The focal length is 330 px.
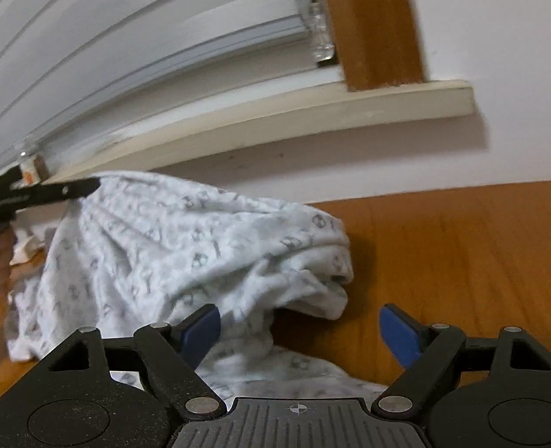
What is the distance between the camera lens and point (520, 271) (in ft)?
0.601

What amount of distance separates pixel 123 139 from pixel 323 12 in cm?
34.9

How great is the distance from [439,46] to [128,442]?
1.063 feet

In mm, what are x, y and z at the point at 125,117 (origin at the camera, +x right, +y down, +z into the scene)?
(-230, -162, 444)

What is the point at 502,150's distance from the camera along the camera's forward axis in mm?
268

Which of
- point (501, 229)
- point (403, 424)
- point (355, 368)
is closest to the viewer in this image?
point (403, 424)

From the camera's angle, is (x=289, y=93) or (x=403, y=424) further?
(x=289, y=93)

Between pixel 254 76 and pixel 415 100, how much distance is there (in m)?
0.211

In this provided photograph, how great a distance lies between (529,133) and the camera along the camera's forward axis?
0.812 ft

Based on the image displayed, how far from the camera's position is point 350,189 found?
338 mm

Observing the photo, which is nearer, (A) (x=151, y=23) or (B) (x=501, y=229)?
(B) (x=501, y=229)

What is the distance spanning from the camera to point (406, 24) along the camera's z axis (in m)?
0.229

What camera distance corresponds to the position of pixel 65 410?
0.048 meters

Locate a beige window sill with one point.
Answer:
[314,113]

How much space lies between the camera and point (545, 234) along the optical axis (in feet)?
0.654

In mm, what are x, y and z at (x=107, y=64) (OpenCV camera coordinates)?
(-243, -228, 385)

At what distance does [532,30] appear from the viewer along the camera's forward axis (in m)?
0.193

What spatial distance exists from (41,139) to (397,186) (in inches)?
23.58
